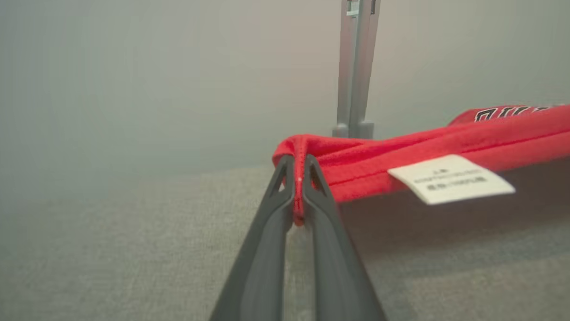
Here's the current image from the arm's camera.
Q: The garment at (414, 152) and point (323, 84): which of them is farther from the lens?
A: point (323, 84)
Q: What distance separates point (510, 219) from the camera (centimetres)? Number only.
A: 17.6
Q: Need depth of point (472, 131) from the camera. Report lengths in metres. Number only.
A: 0.138
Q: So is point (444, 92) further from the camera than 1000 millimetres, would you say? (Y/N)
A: N.
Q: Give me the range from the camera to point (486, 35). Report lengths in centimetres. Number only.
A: 44.2
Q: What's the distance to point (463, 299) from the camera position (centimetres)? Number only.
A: 13.5
